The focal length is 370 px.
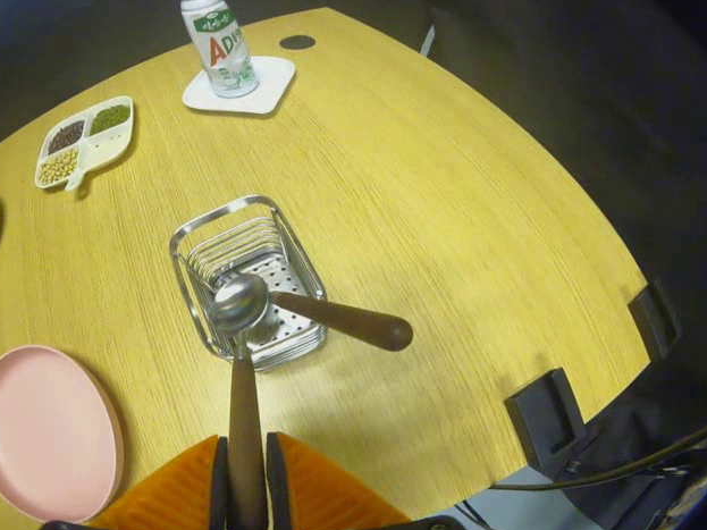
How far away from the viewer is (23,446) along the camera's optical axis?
0.210 meters

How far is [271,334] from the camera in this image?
0.879ft

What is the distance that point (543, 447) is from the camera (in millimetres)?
222

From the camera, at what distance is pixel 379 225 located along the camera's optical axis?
33.7 cm

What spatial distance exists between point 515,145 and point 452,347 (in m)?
0.282

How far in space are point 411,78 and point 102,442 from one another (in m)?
0.596

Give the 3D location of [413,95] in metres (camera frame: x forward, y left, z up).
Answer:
(0.432, -0.092, 0.246)

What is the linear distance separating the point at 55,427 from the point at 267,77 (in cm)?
54.7

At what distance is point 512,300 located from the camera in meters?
0.303

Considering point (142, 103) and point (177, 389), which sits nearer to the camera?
point (177, 389)

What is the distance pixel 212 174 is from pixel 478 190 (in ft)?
0.912

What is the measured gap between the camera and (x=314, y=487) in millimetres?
93

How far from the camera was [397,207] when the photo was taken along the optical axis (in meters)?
0.346

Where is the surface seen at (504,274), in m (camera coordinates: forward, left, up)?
(0.315, -0.137, -0.006)

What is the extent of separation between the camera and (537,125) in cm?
46.5

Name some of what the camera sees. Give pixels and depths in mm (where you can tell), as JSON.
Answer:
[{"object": "spoon", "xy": [243, 370]}, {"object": "bottle", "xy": [217, 39], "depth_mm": 341}, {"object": "wire cutlery holder", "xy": [205, 233]}, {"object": "divided snack dish", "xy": [83, 141], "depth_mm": 395}, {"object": "pink plate", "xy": [45, 432], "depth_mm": 222}, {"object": "fork", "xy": [343, 318]}]

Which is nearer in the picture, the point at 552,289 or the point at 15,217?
the point at 552,289

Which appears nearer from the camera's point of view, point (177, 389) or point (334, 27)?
point (177, 389)
